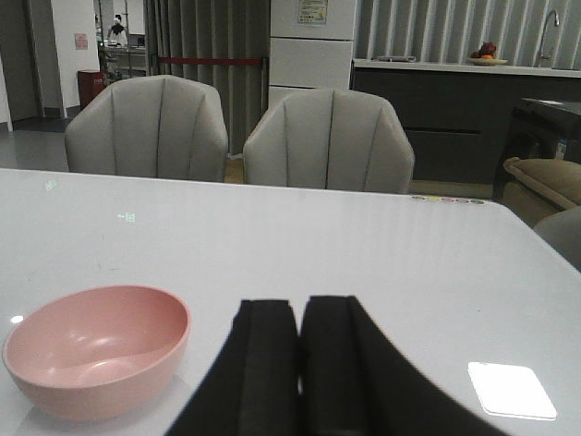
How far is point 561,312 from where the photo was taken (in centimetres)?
52.2

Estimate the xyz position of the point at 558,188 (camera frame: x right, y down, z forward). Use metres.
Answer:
(0.723, -0.079, 1.240)

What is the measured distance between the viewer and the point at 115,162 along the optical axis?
1.327 meters

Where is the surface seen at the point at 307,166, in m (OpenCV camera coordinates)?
(0.047, -0.145, 1.282)

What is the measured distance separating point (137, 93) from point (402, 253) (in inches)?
39.28

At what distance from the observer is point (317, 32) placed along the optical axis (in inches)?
102.64

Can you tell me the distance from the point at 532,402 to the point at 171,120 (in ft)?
3.858

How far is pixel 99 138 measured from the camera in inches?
50.56

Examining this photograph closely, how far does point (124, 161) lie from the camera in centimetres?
133.3

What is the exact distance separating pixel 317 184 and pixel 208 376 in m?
1.223

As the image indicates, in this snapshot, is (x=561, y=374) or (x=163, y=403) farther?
(x=561, y=374)

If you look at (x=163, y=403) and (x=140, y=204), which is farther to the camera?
(x=140, y=204)

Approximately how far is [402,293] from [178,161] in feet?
3.105

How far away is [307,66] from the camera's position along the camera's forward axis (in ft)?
8.724

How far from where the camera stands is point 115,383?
30.6 cm

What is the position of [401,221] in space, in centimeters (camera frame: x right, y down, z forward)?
(18.5, 0.5, 76.2)

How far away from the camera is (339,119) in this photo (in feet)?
4.161

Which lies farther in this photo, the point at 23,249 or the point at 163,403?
the point at 23,249

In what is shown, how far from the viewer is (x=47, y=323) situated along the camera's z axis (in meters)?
0.374

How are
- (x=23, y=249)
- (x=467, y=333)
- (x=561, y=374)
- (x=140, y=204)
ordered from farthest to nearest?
(x=140, y=204)
(x=23, y=249)
(x=467, y=333)
(x=561, y=374)

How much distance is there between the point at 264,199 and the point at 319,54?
6.633ft

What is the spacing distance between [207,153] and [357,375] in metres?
1.218

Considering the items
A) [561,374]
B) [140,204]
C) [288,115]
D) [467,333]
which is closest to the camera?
[561,374]
